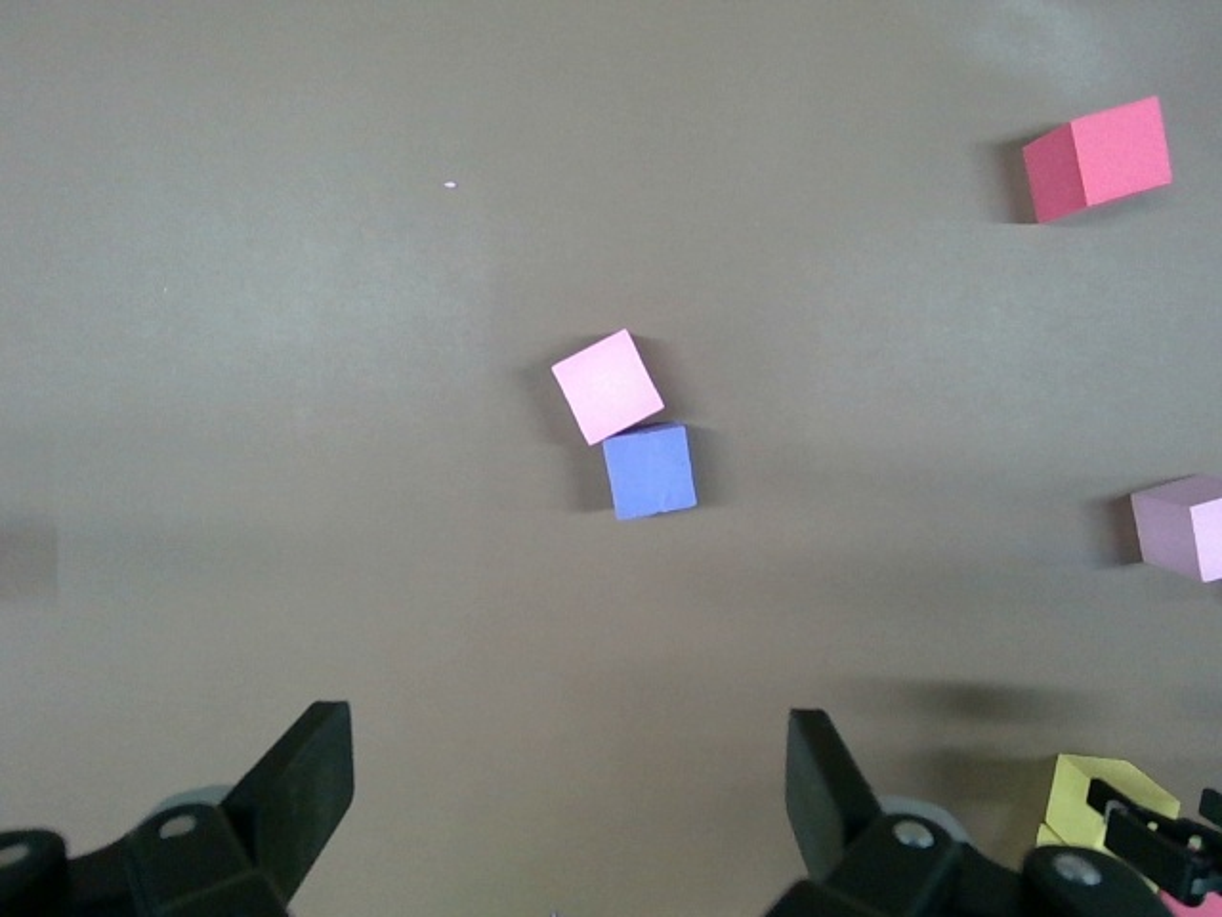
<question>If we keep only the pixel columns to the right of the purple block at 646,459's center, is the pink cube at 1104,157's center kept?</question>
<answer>yes</answer>
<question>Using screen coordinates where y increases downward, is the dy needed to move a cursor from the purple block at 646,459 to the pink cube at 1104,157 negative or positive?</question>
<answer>negative</answer>
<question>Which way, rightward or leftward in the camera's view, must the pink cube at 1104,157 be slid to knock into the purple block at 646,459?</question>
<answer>leftward</answer>
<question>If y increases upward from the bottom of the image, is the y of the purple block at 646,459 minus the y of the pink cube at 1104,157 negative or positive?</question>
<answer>negative</answer>
